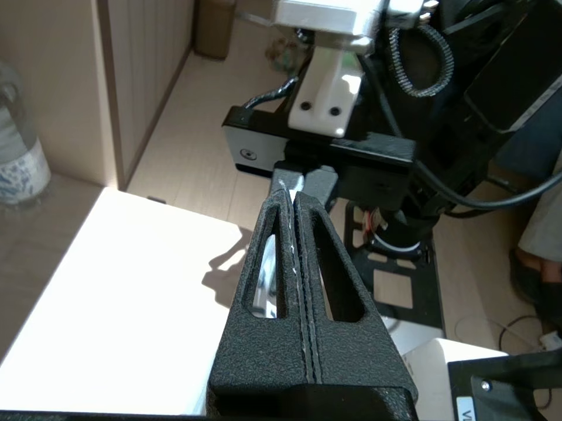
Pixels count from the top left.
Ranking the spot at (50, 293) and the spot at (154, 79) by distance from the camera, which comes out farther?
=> spot at (154, 79)
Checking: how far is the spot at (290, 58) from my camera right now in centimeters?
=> 190.5
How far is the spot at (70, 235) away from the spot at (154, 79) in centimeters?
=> 107.4
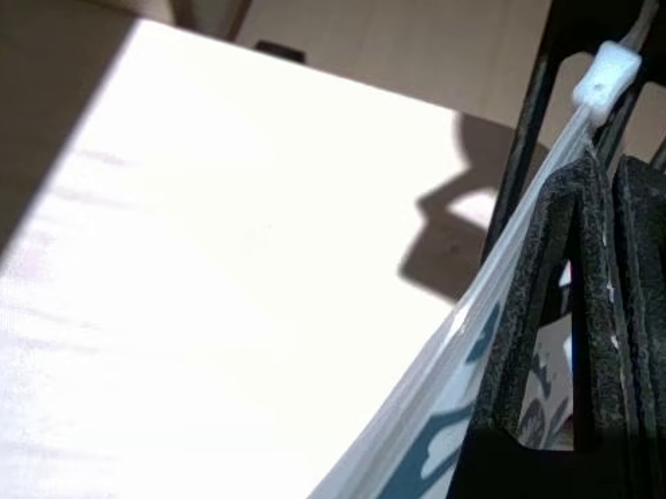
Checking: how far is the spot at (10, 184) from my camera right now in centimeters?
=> 38.7
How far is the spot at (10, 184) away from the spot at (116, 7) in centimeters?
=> 9.6
